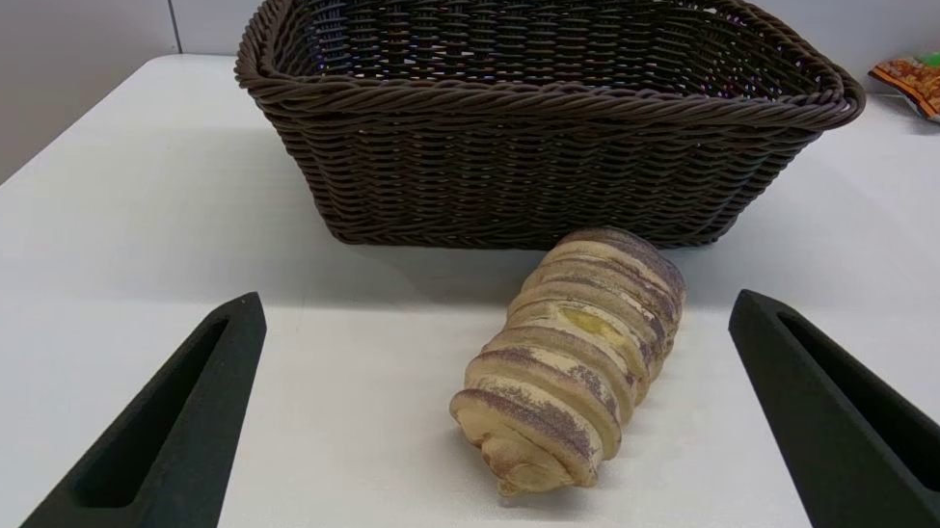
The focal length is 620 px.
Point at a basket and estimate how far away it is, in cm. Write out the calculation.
Position in the image: (503, 113)
Edge pixels: (266, 115), (857, 115)
Size in the image = 857 - 266 = 591 px
Actual size ≈ 26.5 cm
Distance = focal length × actual size / size in the image = 620 × 26.5 / 591 = 27.8 cm
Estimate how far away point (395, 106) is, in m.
0.263
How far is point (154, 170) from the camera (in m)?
0.413
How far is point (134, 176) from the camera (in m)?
0.405
